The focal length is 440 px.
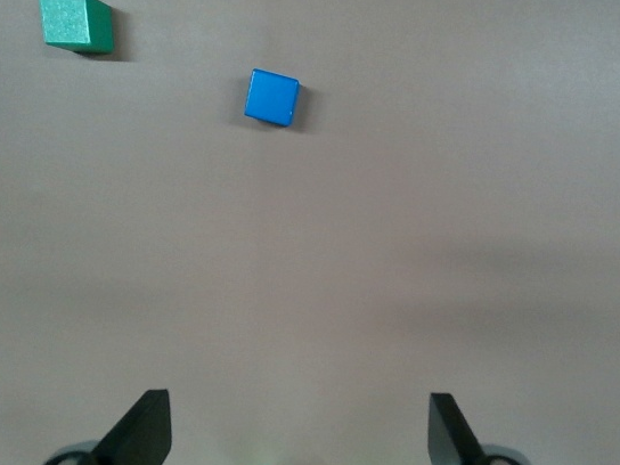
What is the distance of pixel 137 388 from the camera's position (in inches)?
24.27

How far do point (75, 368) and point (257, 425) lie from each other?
0.26 metres

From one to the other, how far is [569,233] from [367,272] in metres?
0.26

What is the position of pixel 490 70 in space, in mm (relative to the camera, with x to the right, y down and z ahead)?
(211, -190, 507)

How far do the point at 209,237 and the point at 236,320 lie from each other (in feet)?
0.38

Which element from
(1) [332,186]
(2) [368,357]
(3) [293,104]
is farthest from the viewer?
(2) [368,357]

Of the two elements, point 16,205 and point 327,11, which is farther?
point 16,205

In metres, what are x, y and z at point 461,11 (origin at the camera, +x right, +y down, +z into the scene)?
(0.171, -0.250, 0.495)

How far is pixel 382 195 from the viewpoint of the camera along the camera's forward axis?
544 mm

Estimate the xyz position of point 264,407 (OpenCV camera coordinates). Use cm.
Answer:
(-6.3, 24.6, 61.6)

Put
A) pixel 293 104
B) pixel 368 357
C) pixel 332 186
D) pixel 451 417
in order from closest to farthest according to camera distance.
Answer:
pixel 451 417 → pixel 293 104 → pixel 332 186 → pixel 368 357

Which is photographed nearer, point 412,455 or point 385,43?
point 385,43

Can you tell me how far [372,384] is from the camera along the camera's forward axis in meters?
0.60

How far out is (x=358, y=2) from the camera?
1.635ft

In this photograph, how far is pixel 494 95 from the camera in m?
0.51

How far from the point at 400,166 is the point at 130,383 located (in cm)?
46.7

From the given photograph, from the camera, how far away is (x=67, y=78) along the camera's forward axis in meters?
0.53

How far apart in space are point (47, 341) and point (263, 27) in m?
0.49

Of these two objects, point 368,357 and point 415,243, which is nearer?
point 415,243

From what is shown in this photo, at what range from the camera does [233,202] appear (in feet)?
1.82

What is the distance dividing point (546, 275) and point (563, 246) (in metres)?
0.04

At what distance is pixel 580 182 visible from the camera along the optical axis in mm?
530

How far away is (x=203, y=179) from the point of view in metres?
0.55
